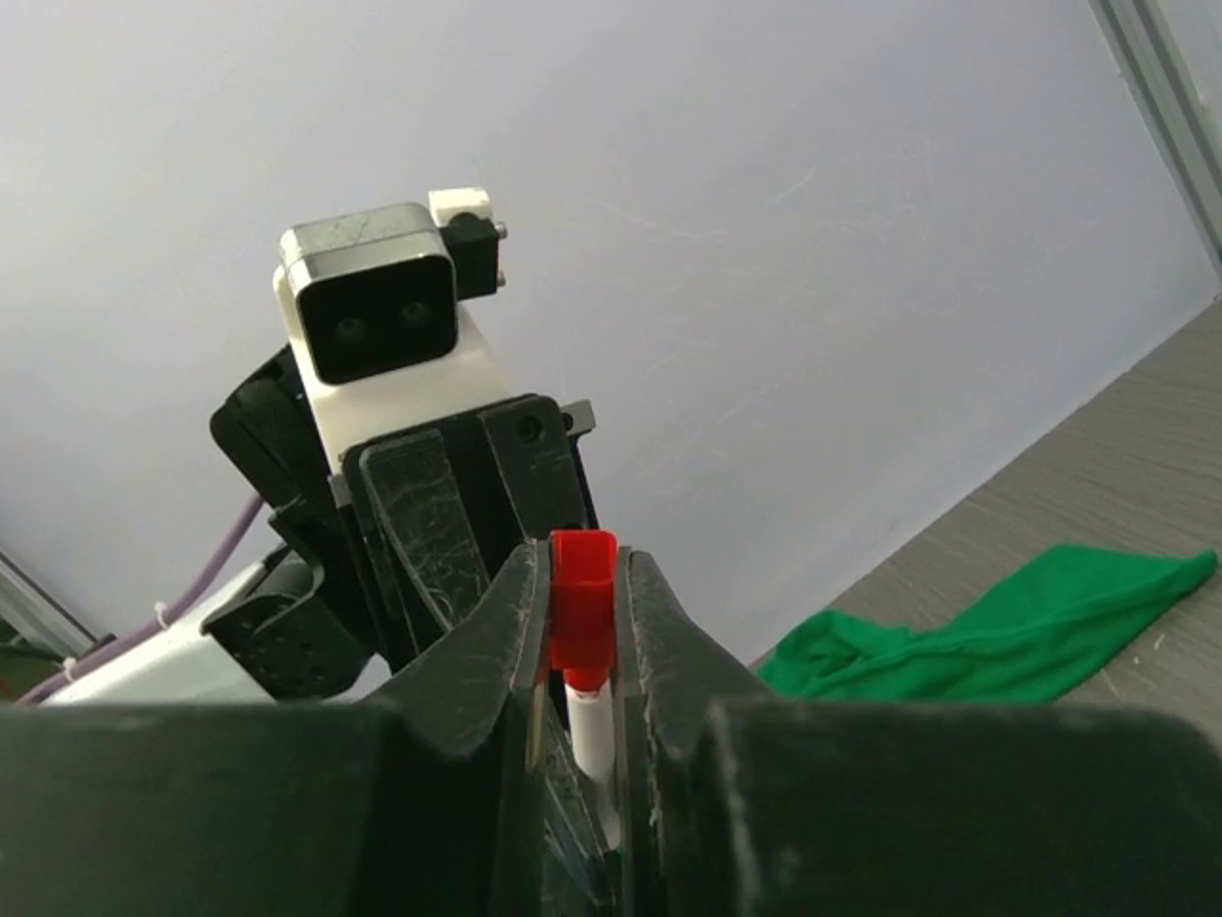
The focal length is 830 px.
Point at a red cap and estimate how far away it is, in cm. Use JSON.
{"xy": [581, 545], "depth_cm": 14.0}
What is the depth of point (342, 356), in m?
0.229
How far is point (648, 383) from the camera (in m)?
0.716
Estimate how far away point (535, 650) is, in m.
0.098
